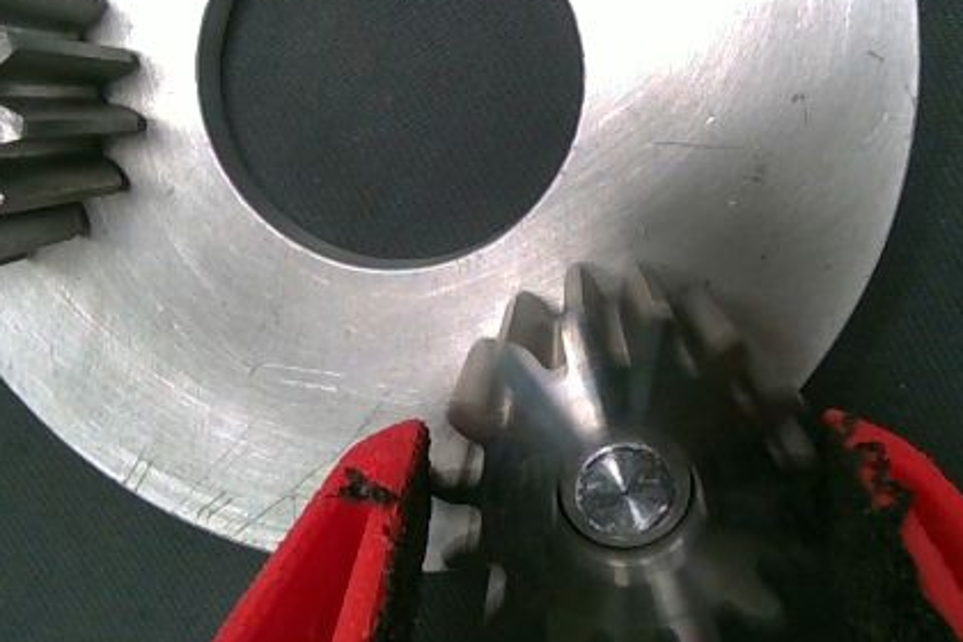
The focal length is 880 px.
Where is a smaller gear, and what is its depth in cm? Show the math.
Location: (640, 484)
Edges: (472, 442), (804, 511)
Size in the image = √((804 - 472)² + (511 - 442)²) = 339 px
Physical size ≈ 3.5 cm
Depth = focal length × physical size / size in the image = 880 × 3.5 / 339 = 9.1 cm
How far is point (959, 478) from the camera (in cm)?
12.9
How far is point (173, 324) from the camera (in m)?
0.120
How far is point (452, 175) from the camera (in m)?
0.123
